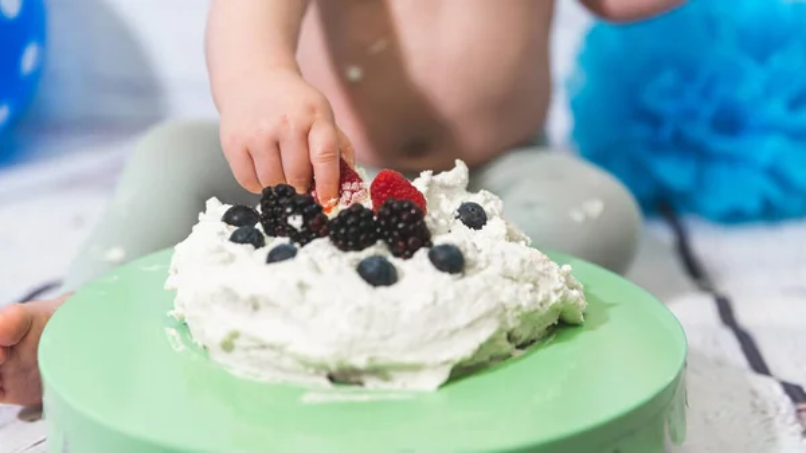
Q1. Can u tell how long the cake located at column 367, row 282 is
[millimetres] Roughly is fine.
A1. 151

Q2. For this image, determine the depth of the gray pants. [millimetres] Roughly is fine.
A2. 768

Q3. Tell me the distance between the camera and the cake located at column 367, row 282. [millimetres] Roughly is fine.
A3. 539

